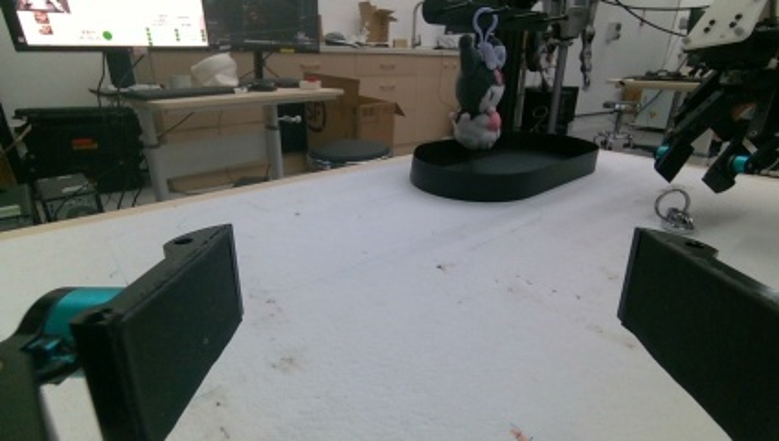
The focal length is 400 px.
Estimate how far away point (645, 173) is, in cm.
53.2
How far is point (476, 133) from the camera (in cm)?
52.0
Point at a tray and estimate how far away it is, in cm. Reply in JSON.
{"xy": [493, 180], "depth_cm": 39.8}
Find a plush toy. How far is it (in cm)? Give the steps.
Location: (480, 87)
Endpoints: (473, 147), (484, 36)
Apparent span = √((484 - 473)² + (147 - 36)²) = 112 px
Physical span ≈ 13.6 cm
Depth = focal length · physical span / apparent span = 400 · 13.6 / 112 = 48.6 cm
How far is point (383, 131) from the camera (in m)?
2.449
